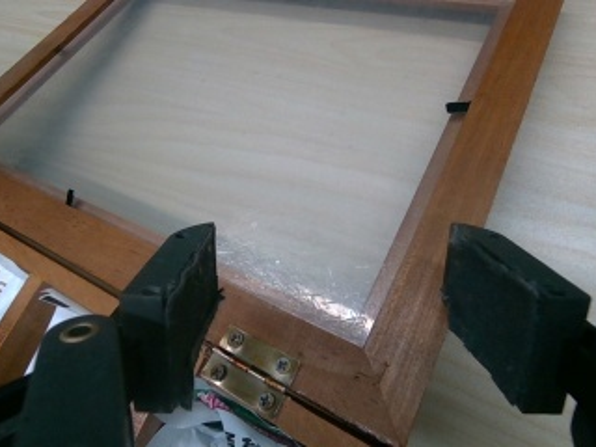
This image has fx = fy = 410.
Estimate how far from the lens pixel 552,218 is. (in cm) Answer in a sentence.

Along the camera's viewing axis, pixel 552,218 is 14.9cm out.

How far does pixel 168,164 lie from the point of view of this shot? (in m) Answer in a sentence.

The camera sees pixel 168,164 at a depth of 0.212m.

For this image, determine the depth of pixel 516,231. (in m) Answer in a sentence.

Pixel 516,231 lies at roughly 0.151m from the camera.

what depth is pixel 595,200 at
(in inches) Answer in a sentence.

From the lens, pixel 595,200 is about 5.8in away.

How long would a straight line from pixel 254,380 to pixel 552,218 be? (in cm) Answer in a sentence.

The real-world distance between pixel 254,380 and pixel 552,218 is approximately 12.1cm.

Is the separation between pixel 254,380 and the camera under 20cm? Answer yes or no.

Yes

